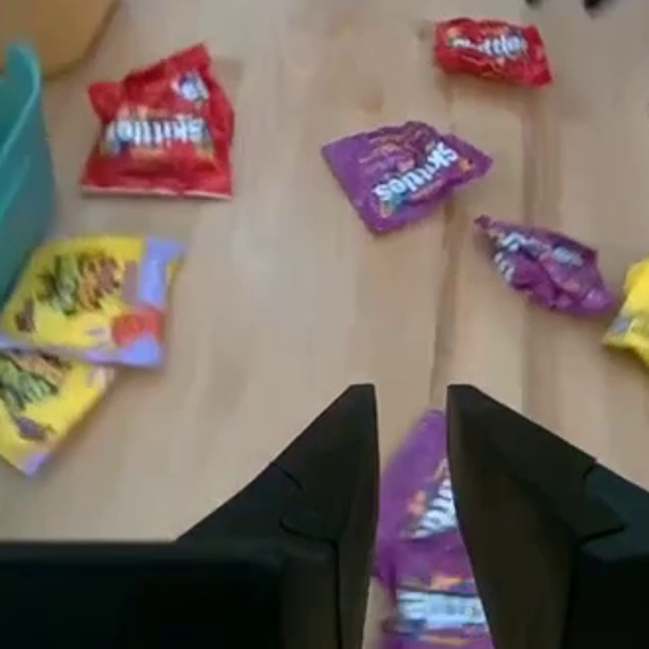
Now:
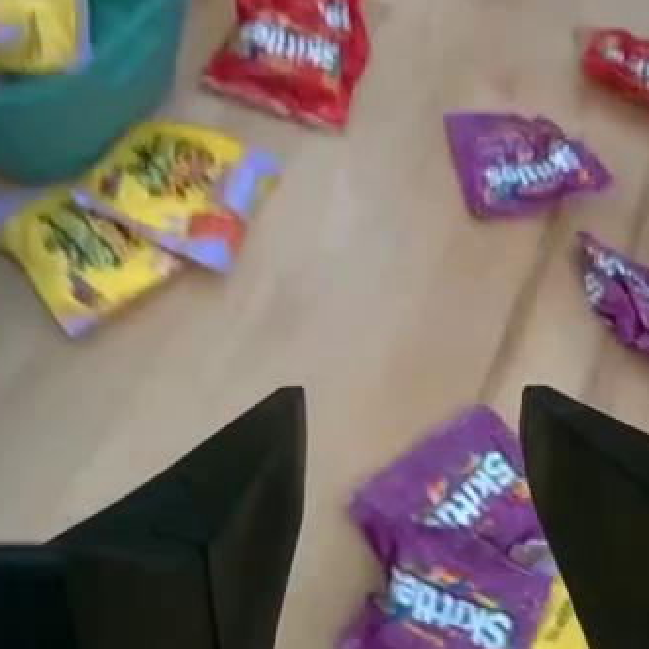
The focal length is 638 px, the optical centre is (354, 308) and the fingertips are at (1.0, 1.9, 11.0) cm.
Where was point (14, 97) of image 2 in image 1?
out of view
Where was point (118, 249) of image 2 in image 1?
[52, 378]
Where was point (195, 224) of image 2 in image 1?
[117, 329]
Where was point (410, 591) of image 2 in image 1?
[419, 604]
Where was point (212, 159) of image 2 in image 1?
[115, 262]
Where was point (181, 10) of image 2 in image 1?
[42, 130]
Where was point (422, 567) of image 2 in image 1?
[423, 579]
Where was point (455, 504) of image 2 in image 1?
[438, 510]
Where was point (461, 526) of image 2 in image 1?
[449, 527]
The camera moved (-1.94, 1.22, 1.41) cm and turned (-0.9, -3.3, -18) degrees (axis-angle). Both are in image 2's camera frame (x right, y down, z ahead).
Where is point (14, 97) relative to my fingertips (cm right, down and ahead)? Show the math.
Match in image 1: out of view, so can't triangulate
Depth ≈ 22.9 cm
Right of the camera ≈ -12.3 cm
Down from the camera ≈ -7.7 cm
From the fingertips = (right, down, depth) − fingertips = (-12.3, -7.7, 22.9) − (1.0, 1.9, 11.0) = (-13.3, -9.6, 11.9) cm
Between the fingers? no
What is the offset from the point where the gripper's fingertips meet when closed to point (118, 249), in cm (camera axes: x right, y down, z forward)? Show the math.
Match in image 1: (52, 378)
Lens distortion: small
Corrected for the turn = (52, 378) rotated by (0.9, 3.3, 18) degrees = (90, 278)
Disparity in y = 278 − 249 = 29 px
Pixels from centre = 278 − 308 = -30 px
Depth = (focal length × move down − pixels from centre × move ahead) ÷ disparity = (638 × 1.22 − (-30) × 1.41) ÷ 29 = (778.36 − (-42.3)) ÷ 29 = 820.66 ÷ 29 = 28.3 cm
Right of the camera = (x − centre x) × depth ÷ focal length = (118 − 354) × 28.3 ÷ 638 = -10.5 cm
Down from the camera = (y − centre y) × depth ÷ focal length = (249 − 308) × 28.3 ÷ 638 = -2.6 cm
From the fingertips = (right, down, depth) − fingertips = (-10.5, -2.6, 28.3) − (1.0, 1.9, 11.0) = (-11.5, -4.5, 17.3) cm
Between the fingers? no
